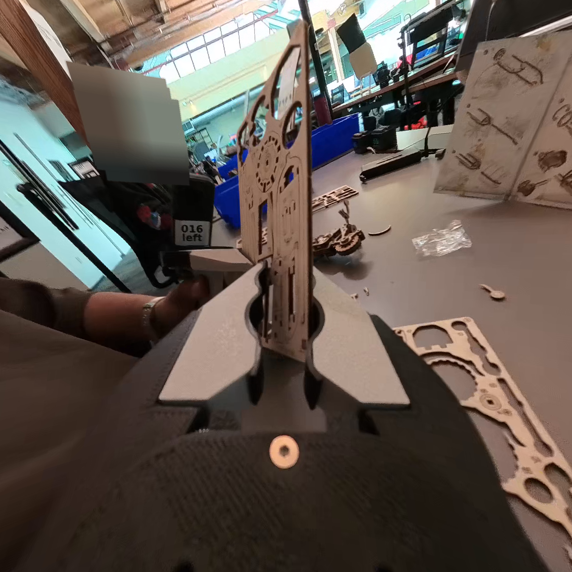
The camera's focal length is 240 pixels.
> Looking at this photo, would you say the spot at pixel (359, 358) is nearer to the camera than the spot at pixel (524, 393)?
yep
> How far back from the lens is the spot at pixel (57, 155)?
461 cm
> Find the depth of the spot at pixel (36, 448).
19 cm
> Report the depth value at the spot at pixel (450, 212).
34 cm
